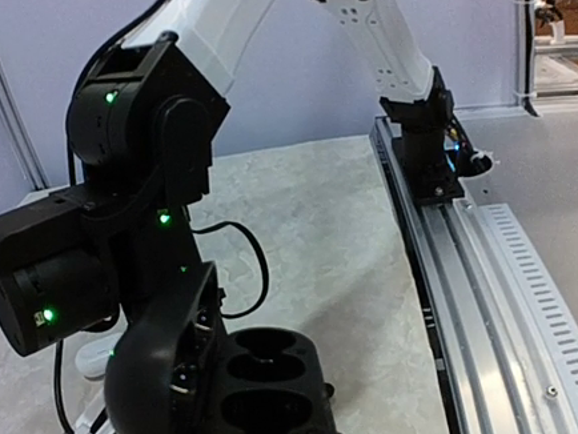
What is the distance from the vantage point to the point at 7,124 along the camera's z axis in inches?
32.40

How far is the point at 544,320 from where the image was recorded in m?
0.368

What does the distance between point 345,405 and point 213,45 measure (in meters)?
0.282

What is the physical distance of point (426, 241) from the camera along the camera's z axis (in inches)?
19.79

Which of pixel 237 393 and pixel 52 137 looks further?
pixel 52 137

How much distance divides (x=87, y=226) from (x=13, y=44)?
79.5cm

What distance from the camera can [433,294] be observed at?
1.412ft

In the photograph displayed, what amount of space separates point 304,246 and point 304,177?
0.571 ft

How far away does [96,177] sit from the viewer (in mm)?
238

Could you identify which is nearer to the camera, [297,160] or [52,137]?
[297,160]

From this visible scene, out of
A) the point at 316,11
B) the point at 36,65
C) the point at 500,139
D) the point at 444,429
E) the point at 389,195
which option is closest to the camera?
the point at 444,429

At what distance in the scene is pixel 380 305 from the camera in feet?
1.417

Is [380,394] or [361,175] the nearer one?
[380,394]

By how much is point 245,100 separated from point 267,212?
28.8 cm

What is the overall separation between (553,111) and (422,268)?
51.0 cm

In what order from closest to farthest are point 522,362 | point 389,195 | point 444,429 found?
point 444,429 → point 522,362 → point 389,195

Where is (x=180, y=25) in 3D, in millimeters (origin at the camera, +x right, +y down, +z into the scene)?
(-57, -102, 222)

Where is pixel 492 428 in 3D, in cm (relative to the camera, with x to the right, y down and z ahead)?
(15.5, 15.8, 29.5)

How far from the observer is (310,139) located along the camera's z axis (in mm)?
850

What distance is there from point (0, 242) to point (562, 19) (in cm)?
136.7

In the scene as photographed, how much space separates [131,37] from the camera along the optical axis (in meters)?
0.236

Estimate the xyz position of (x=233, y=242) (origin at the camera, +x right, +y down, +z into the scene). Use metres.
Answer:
(-0.069, 0.033, 0.568)

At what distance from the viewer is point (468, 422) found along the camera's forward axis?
0.305 m
